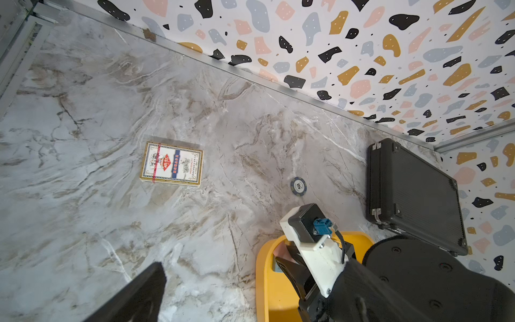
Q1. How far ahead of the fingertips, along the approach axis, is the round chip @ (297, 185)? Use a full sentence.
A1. Moving straight along its axis, the tool tip reaches the level of the round chip @ (297, 185) after 27.0 cm.

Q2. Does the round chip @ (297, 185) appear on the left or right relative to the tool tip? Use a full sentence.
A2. Relative to the end effector, the round chip @ (297, 185) falls on the right.

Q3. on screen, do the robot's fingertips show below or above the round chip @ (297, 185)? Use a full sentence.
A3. The robot's fingertips appear below the round chip @ (297, 185) in the photo.

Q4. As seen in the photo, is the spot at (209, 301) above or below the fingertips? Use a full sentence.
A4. In the photo, the spot at (209, 301) is below the fingertips.

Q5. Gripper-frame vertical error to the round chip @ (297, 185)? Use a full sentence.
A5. The up/down move of the end effector in its own frame that lines it up with the round chip @ (297, 185) is 12.0 cm down.

